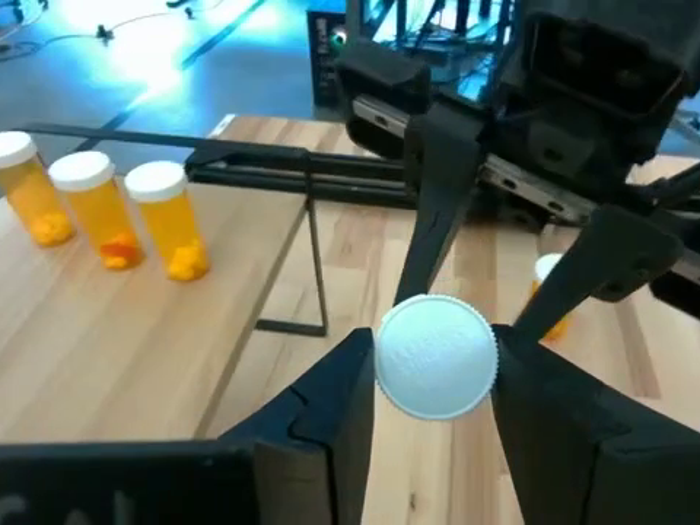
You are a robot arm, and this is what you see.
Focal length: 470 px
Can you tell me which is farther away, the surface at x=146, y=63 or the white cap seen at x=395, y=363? surface at x=146, y=63
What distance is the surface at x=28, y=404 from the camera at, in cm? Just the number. 21.0
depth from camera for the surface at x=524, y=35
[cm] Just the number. 15.3
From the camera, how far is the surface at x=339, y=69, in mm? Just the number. 192
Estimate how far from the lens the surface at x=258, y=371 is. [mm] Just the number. 392
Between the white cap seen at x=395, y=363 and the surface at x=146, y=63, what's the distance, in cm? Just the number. 327.8
